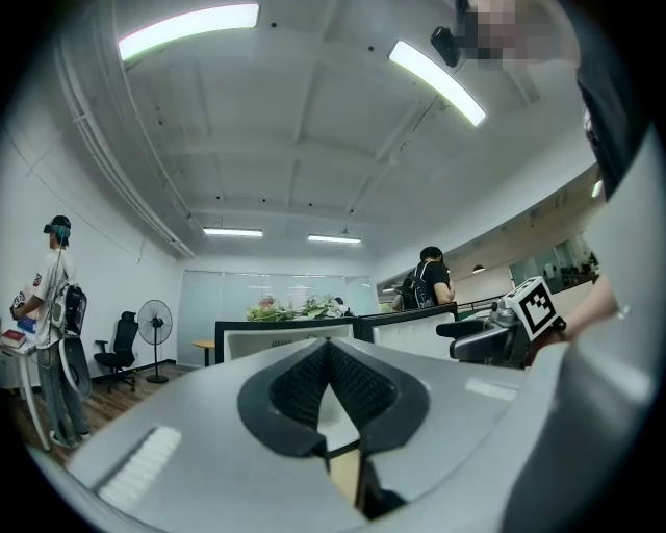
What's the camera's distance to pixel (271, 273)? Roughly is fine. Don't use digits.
Fourteen feet

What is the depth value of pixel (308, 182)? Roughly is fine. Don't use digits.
Eleven feet

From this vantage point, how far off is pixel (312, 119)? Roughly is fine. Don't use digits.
Six feet

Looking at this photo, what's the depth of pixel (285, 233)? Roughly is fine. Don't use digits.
Fifteen feet

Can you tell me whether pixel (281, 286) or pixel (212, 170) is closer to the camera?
Pixel (212, 170)

